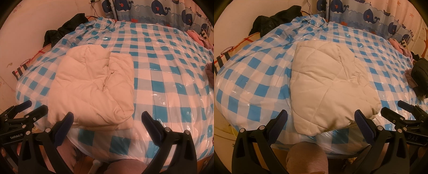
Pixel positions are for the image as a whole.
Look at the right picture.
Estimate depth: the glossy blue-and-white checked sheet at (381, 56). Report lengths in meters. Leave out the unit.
0.538
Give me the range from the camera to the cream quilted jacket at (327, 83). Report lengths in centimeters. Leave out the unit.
19.9
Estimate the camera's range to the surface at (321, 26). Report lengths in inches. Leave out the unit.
26.1
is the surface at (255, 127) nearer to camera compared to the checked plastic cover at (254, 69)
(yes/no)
yes
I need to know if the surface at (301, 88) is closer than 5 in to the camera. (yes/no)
no
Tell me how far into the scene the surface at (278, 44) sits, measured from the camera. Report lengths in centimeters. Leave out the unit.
42.3
